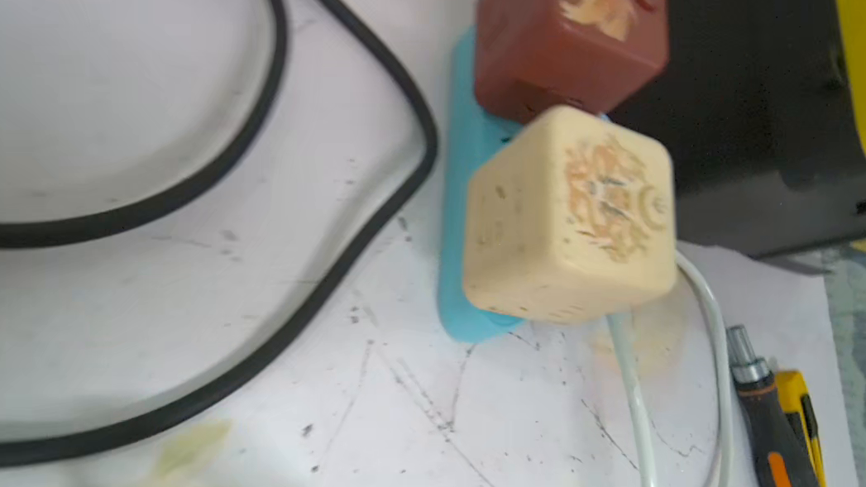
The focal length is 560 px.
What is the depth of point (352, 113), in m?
0.244
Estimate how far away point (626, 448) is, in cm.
32.8
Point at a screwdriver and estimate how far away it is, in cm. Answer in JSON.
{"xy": [786, 474], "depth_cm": 39.4}
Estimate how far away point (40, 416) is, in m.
0.163
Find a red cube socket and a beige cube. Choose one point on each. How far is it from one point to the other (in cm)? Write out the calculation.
Red cube socket: pixel (571, 12), depth ≈ 20.0 cm
Beige cube: pixel (571, 233), depth ≈ 18.1 cm
Gap across the image ≈ 7.7 cm
Depth gap = 20.0 - 18.1 = 1.9 cm
Straight-line distance = sqrt(gap across the image^2 + depth gap^2) = sqrt(7.7^2 + 1.9^2) = 7.9 cm
